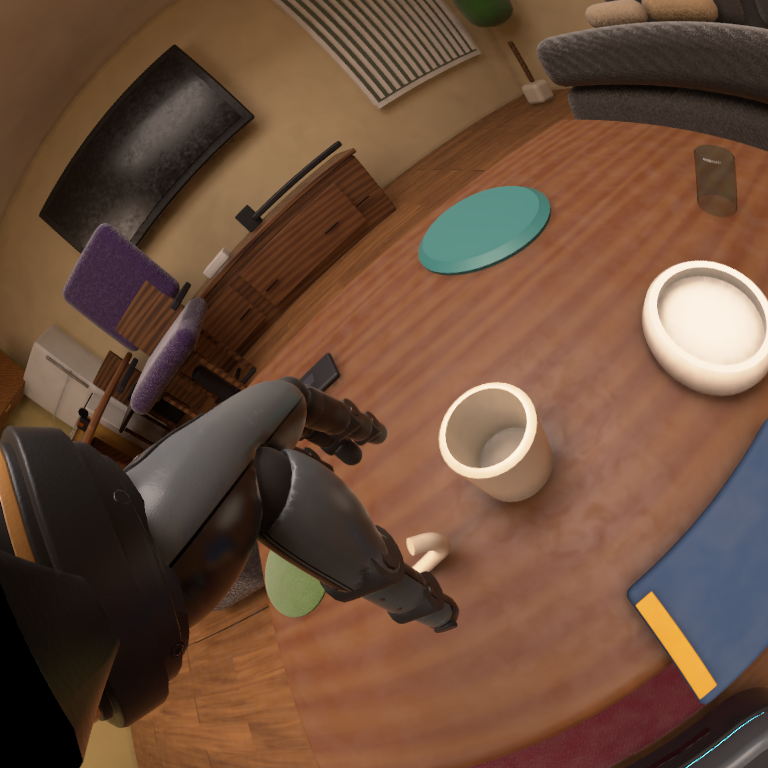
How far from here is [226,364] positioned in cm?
231.8

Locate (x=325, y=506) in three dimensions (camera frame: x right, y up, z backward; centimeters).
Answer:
(-1.6, -3.3, -8.3)

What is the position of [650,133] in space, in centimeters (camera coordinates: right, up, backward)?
(65.1, 61.2, -43.7)

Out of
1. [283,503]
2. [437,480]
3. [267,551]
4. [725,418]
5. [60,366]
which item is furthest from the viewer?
[60,366]

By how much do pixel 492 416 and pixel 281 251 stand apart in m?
2.056

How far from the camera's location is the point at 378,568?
0.297 ft

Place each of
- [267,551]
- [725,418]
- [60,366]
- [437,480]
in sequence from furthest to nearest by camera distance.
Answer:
[60,366] → [267,551] → [437,480] → [725,418]

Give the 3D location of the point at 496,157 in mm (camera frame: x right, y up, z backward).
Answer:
(753, 1515, -1740)

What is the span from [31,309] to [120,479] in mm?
3997

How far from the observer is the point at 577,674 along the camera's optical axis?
171 mm

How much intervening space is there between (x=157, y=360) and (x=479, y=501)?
63.69 inches

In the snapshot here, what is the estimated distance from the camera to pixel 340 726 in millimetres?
241

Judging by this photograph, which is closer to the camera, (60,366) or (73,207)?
(73,207)

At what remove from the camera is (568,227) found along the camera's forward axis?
0.462 metres

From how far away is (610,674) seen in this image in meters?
0.152

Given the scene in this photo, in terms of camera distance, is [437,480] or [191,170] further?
[191,170]

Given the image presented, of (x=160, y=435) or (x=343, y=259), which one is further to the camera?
(x=160, y=435)

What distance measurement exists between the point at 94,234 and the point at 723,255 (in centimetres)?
239.3

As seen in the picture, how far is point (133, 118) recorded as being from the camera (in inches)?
53.91

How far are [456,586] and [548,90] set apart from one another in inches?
138.20

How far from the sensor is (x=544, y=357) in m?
0.377

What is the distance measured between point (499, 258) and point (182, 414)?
2993 millimetres

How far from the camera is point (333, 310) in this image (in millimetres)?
797
